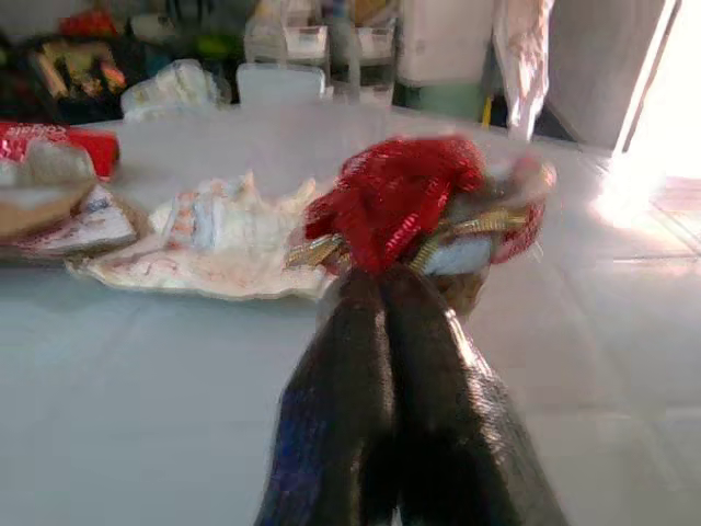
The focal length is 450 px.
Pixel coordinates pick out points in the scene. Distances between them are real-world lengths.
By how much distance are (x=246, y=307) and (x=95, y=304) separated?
75 millimetres

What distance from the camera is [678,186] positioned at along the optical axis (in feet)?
1.338

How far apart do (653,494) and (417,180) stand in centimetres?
12.7

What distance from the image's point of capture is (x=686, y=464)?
151mm

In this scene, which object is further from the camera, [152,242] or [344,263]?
[152,242]

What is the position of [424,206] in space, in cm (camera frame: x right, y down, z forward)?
(1.8, -1.2, 10.6)

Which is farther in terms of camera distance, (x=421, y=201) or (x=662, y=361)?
(x=662, y=361)

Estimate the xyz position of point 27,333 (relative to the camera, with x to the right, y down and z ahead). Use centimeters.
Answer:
(-14.2, 3.4, 20.1)

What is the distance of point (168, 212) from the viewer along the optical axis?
0.287 m

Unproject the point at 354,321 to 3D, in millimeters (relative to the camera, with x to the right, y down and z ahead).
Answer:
(1, 10, 69)

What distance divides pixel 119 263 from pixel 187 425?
124 millimetres

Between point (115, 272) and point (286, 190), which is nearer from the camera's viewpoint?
point (115, 272)

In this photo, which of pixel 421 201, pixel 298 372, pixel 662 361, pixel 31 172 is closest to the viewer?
pixel 298 372

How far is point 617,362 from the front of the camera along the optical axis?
19.6cm

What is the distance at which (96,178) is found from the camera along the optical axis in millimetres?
353

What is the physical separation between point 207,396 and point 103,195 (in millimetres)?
200

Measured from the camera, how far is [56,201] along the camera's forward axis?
0.974ft

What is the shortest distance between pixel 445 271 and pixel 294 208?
180 mm

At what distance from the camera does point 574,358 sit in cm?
19.7

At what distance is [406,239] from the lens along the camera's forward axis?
0.339ft

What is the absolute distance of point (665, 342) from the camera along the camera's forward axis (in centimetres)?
20.9

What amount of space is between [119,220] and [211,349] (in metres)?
0.137

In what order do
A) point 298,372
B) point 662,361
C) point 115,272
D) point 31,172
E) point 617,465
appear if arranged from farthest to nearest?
point 31,172 > point 115,272 > point 662,361 > point 617,465 > point 298,372
